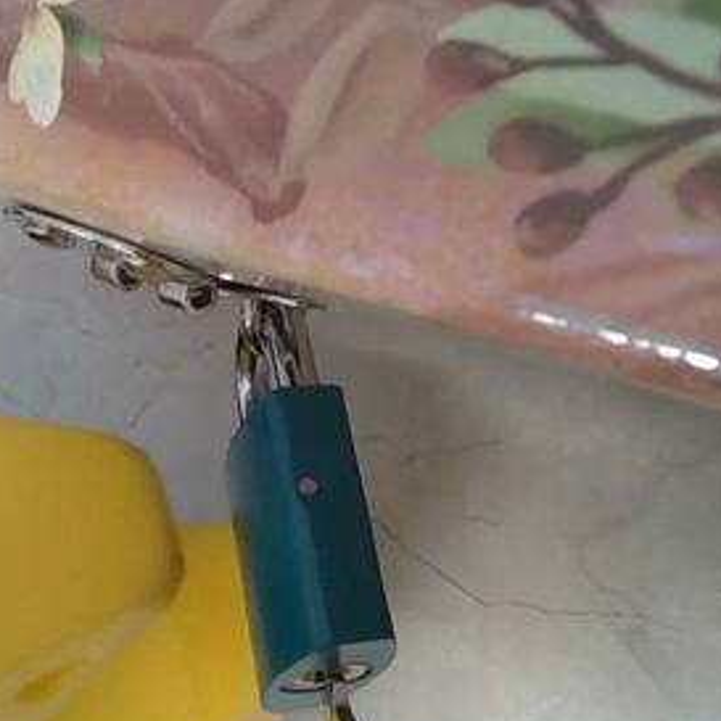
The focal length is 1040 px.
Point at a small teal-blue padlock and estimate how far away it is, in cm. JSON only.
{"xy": [318, 608], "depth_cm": 8.7}
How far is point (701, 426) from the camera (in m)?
0.131
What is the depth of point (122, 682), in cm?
12.9
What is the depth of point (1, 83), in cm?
8.5
